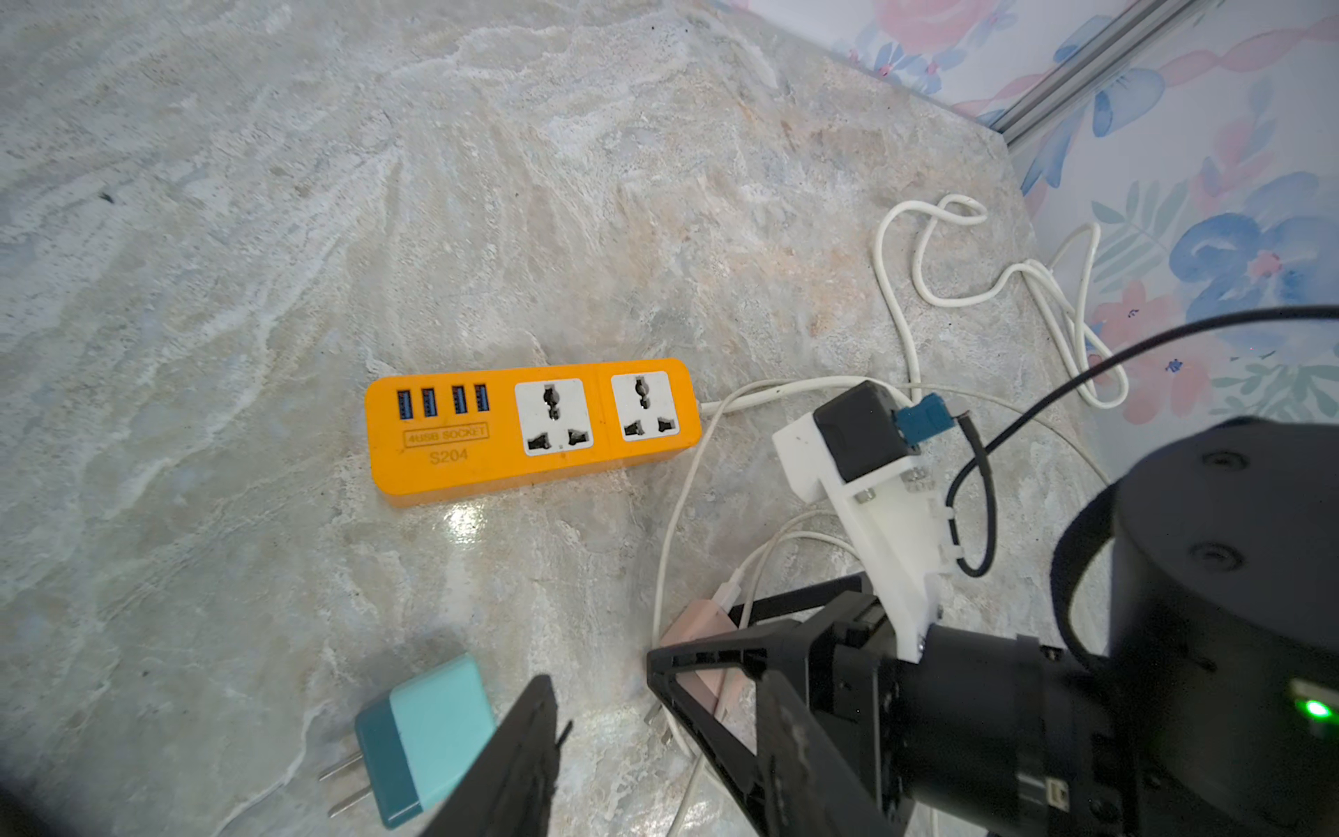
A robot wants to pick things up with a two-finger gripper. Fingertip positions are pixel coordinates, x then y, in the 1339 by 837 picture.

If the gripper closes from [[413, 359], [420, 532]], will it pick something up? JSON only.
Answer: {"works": false, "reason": "off_balance"}

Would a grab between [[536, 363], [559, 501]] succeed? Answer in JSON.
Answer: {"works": true}

